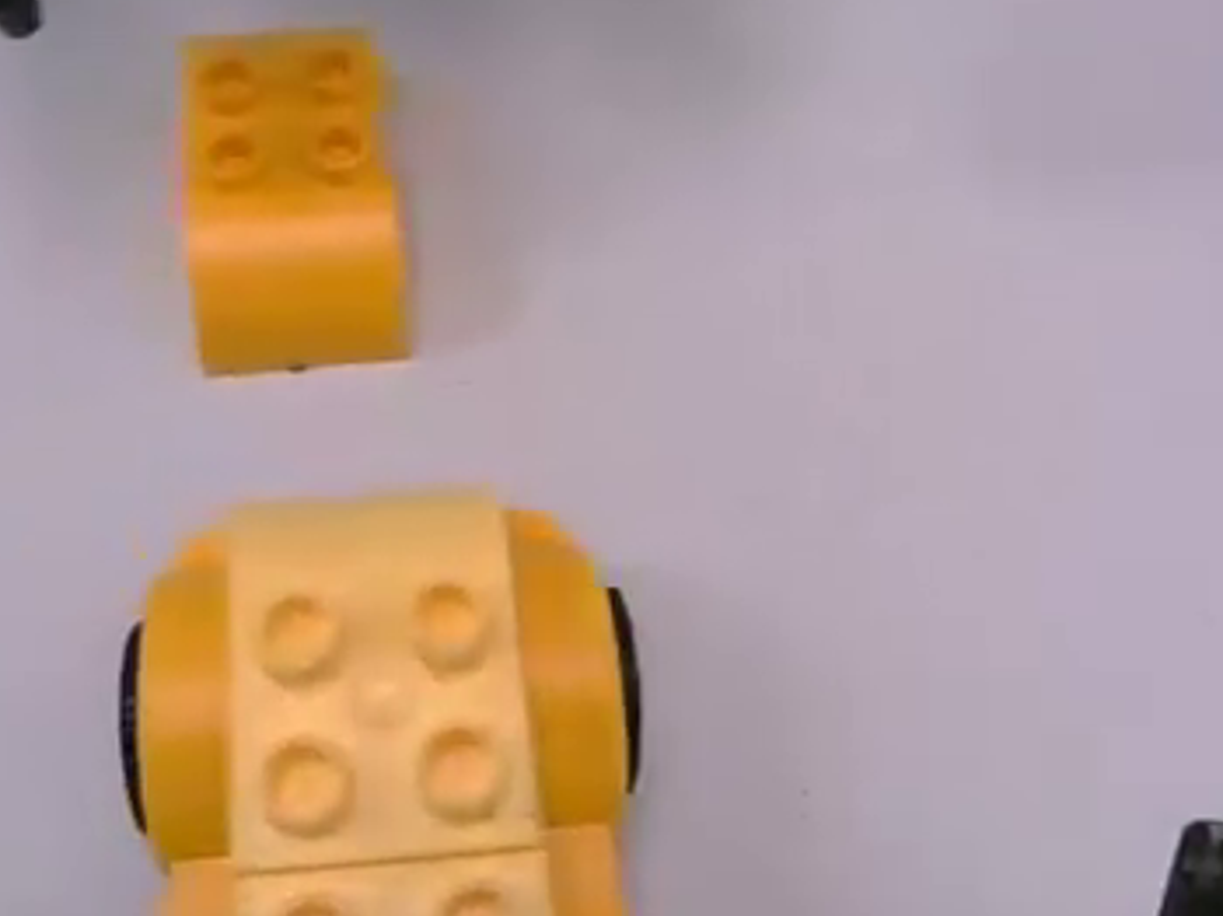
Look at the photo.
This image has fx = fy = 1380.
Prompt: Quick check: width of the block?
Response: approximately 3.2 centimetres

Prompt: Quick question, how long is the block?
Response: approximately 5.5 centimetres

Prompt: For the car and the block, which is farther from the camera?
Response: the block

